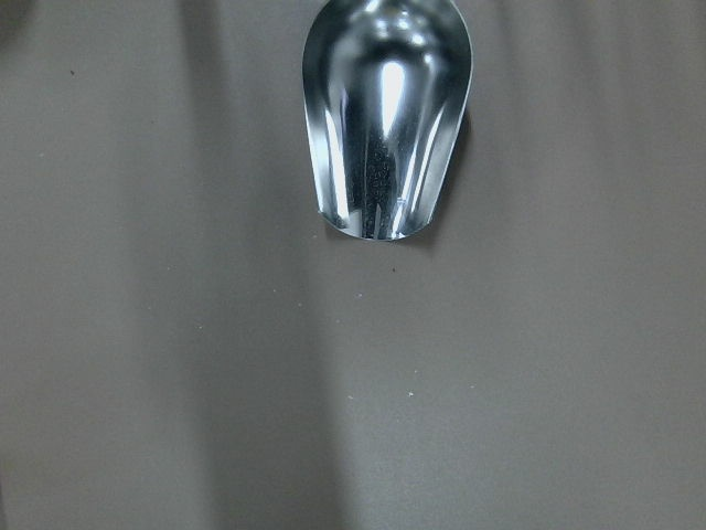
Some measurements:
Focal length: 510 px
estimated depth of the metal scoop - 295 mm.
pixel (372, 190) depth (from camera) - 302 mm.
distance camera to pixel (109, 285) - 340 mm.
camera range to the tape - Tape not found.
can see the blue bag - False.
